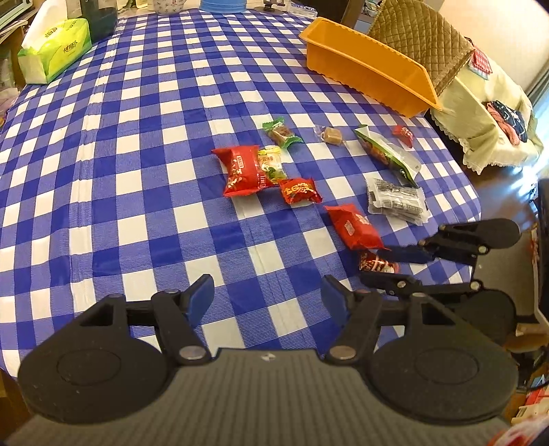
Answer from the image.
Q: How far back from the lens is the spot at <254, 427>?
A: 3.7 cm
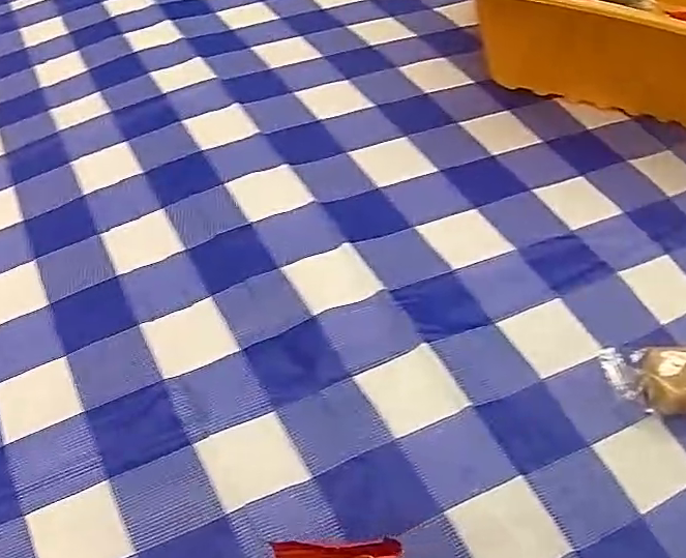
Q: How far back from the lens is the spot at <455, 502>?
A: 21.3 cm
